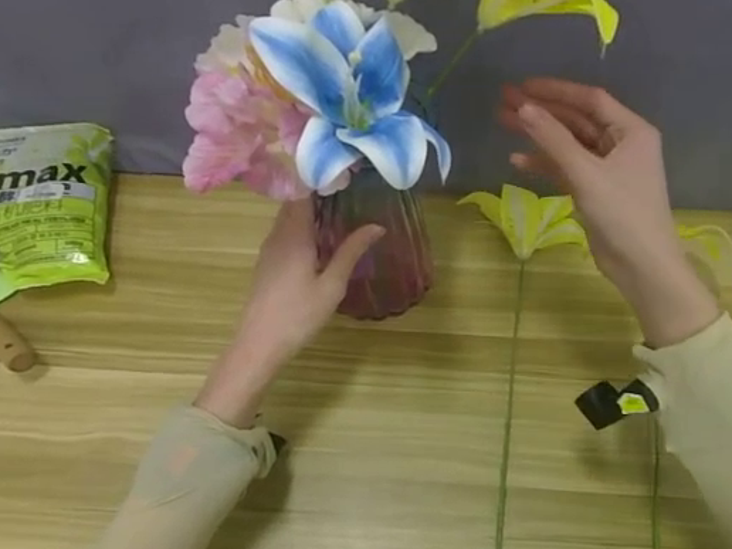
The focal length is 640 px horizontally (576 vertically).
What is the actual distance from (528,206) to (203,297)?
1.012 feet

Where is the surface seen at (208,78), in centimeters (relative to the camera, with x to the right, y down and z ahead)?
(-8.6, -12.1, 36.4)

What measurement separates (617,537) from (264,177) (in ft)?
1.202

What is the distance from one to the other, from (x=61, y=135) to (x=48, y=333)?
0.225m

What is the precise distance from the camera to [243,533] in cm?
46.6

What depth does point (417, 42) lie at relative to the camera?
39.5 centimetres

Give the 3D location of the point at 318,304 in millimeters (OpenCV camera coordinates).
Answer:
(-30, 22, 430)

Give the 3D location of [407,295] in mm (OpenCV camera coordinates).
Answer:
(36, 19, 533)

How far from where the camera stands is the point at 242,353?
1.356 ft

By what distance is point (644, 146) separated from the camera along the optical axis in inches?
13.99

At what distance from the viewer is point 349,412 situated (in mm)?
513

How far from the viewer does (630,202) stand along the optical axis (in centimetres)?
35.1

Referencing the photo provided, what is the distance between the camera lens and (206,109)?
1.191 ft

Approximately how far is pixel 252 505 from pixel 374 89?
336 millimetres

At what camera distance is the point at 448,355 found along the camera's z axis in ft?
1.764

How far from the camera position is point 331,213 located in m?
0.480

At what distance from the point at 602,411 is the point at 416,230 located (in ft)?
0.704

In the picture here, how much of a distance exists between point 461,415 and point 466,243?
7.38 inches
